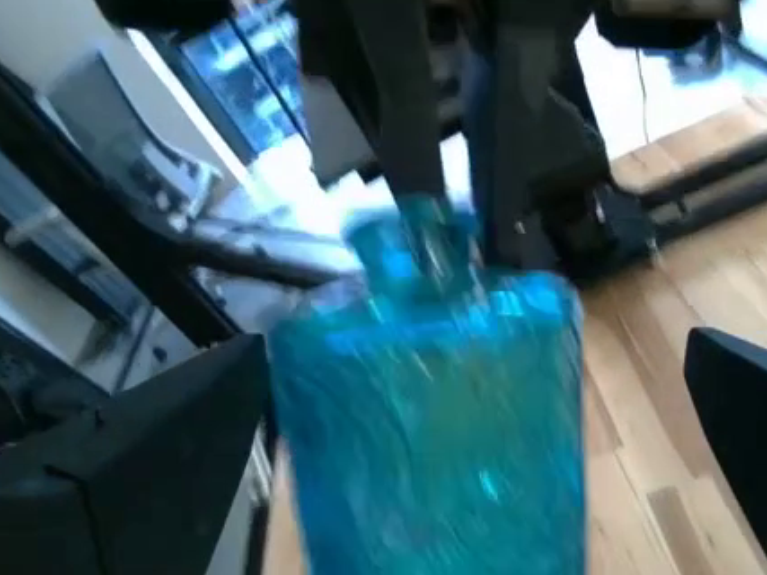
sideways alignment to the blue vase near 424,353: Left: 0.010 m.
